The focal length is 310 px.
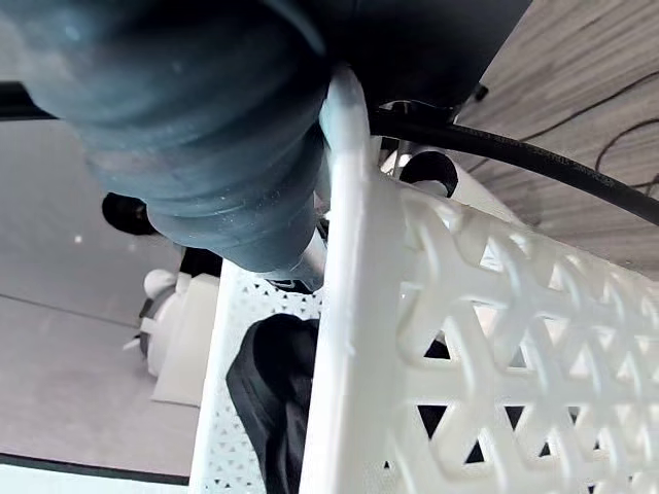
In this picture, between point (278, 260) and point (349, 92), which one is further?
point (278, 260)

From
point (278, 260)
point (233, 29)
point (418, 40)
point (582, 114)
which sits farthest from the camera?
point (582, 114)

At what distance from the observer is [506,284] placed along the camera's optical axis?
0.079 meters

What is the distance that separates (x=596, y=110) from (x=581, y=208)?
0.272 m

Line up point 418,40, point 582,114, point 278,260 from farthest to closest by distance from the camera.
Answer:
1. point 582,114
2. point 278,260
3. point 418,40

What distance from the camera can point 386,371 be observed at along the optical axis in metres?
0.059

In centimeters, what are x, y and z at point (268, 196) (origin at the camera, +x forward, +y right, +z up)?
(6.2, -1.1, 1.2)

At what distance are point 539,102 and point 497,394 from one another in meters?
1.252

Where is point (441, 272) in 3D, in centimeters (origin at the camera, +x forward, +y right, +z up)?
(6.9, 2.7, -0.3)

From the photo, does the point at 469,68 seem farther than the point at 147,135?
Yes

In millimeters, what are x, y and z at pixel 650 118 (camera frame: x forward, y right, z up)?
(642, 697, 294)

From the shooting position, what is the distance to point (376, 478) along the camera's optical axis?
60 mm

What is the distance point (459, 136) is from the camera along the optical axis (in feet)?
0.287

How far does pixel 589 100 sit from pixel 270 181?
1112 millimetres

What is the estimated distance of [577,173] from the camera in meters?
0.093

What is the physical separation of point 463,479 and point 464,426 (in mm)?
12

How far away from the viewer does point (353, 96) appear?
6.2 cm

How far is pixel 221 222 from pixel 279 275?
4.5 cm

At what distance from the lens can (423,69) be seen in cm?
6.7

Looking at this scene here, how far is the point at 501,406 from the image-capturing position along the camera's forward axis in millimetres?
74

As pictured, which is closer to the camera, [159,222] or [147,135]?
[147,135]

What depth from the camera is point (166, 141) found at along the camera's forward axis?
48 millimetres

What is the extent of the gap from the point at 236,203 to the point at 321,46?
32 mm
